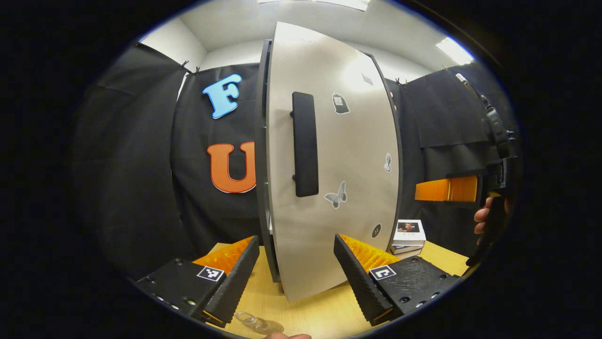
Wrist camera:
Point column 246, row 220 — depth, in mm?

693 mm

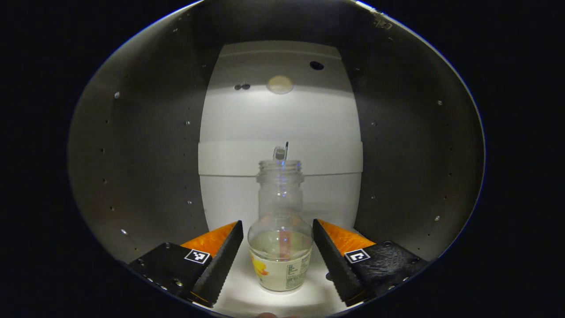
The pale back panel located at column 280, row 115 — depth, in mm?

251 mm

